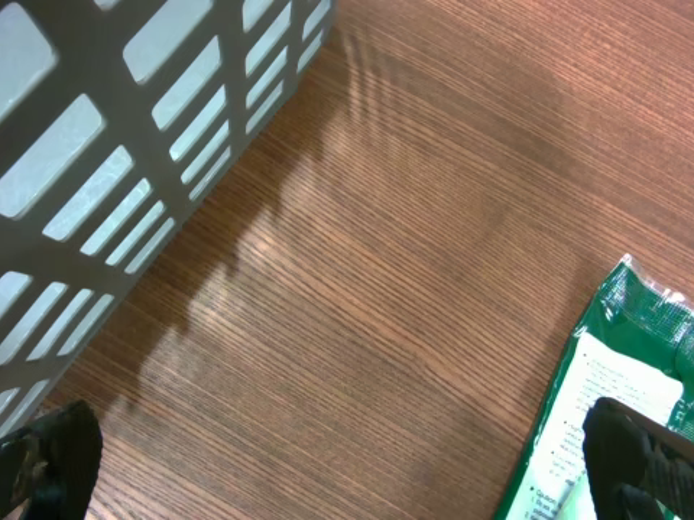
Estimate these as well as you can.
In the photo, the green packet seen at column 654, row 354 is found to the right of the gripper.
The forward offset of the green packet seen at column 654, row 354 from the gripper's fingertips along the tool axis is 0.12 meters.
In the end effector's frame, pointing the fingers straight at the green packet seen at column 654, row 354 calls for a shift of 0.15 meters to the right and 0.07 meters down.
